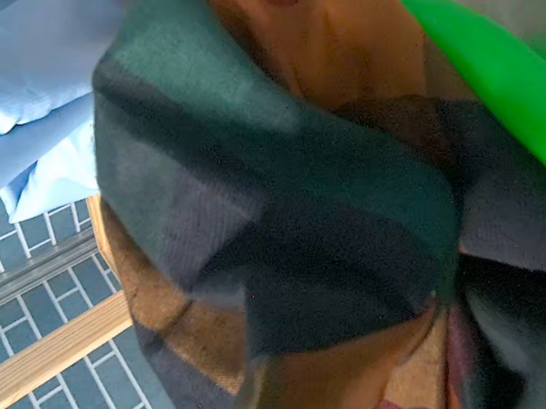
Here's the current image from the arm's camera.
Which one's nearer, pixel x=49, y=26 or pixel x=428, y=403? pixel x=428, y=403
What depth would a depth sensor at the camera report for pixel x=57, y=303? (Unit: inches) No need to be exact. Number only. 37
Could you estimate how far pixel x=235, y=157 is from the camera? (Unit: inches) No need to be exact. Number only. 4
How far away does pixel x=224, y=61 sit from the point where this was shot? (Unit: inches) No need to be exact. Number only. 4
Is distance camera to pixel x=258, y=122 smaller than 2 inches? (Y/N) N
Can you tell how far pixel x=242, y=121 is from the camera? (Unit: inches) No need to be exact. Number only. 4
Pixel x=224, y=61 is how far from pixel x=57, y=303? (Unit: inches) No need to be exact. Number only. 36
How much is the distance from pixel x=428, y=403 to pixel x=242, y=121? (Unit: inches) No need to be exact. Number only. 3
